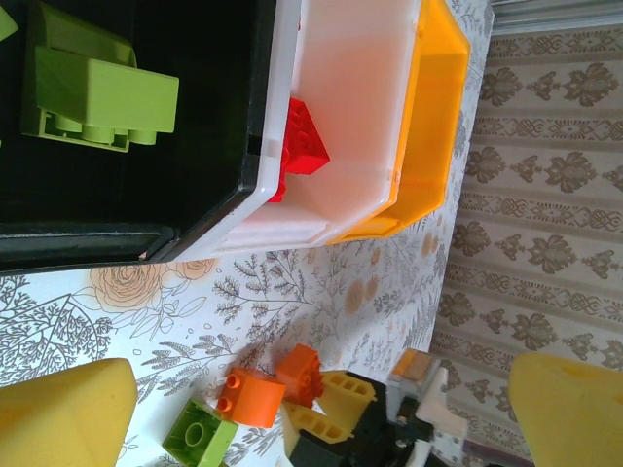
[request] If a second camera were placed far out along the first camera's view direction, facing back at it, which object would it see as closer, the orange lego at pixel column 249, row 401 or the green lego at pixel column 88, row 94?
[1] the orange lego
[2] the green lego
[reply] [1]
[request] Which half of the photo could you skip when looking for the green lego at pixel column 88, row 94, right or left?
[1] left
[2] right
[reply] [2]
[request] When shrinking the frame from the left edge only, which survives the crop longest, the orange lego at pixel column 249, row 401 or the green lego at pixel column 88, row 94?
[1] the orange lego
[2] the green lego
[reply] [1]
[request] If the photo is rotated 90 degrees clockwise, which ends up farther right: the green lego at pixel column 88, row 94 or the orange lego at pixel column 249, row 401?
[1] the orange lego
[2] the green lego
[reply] [2]
